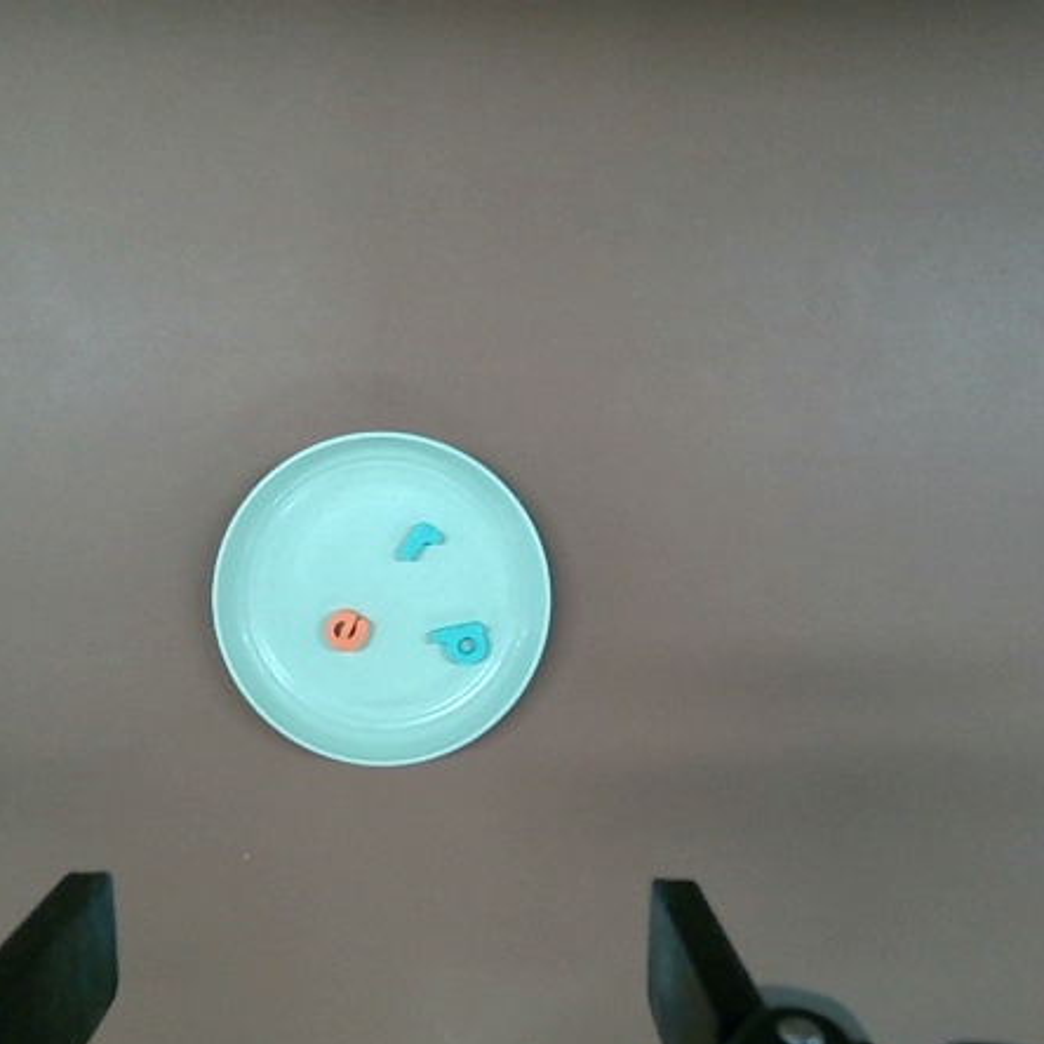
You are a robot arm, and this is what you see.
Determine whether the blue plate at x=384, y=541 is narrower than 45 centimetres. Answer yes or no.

yes

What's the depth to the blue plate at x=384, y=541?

That's 55.2 centimetres.

